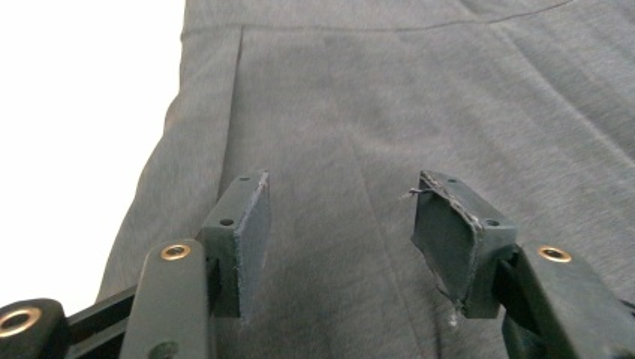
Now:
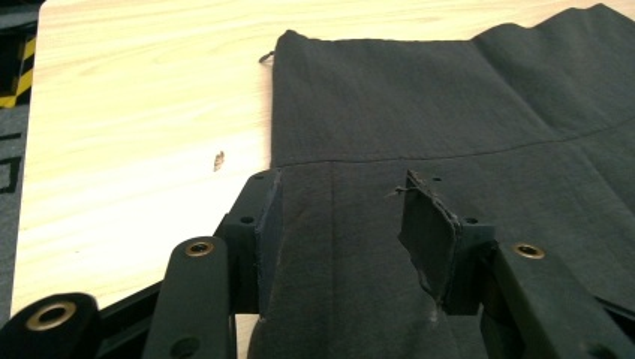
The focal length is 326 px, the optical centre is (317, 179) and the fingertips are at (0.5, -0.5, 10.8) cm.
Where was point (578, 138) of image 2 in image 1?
[501, 21]
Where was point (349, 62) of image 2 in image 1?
out of view
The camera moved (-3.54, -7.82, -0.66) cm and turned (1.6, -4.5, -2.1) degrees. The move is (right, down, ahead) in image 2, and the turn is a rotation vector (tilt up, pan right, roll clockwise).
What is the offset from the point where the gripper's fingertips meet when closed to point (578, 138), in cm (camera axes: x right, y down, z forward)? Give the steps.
Match in image 1: (501, 21)
Lens distortion: small
With the camera's turn undone = (501, 21) rotated by (-1.6, 4.5, 2.1) degrees = (540, 32)
Disparity in y = 32 - 138 = -106 px
Pixels from centre = 32 - 179 = -147 px
Depth = (focal length · move down - pixels from centre · move ahead) / disparity = (326 · (-7.82) - (-147) · (-0.66)) / (-106) = (-2549.32 - 97.02) / (-106) = -2646.34 / (-106) = 25.0 cm
Right of the camera ≈ 20.3 cm
Down from the camera ≈ -3.2 cm
From the fingertips = (right, down, depth) - fingertips = (20.3, -3.2, 25.0) - (0.5, -0.5, 10.8) = (19.8, -2.7, 14.2) cm
Between the fingers? no
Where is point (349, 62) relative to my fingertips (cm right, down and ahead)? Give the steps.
Match in image 1: out of view, so can't triangulate
Estimated depth ≈ 26.5 cm
Right of the camera = (x - centre x) · depth / focal length = (349 - 317) · 26.5 / 326 = 2.6 cm
Down from the camera = (y - centre y) · depth / focal length = (62 - 179) · 26.5 / 326 = -9.5 cm
From the fingertips = (right, down, depth) - fingertips = (2.6, -9.5, 26.5) - (0.5, -0.5, 10.8) = (2.1, -9.0, 15.7) cm
Between the fingers? no
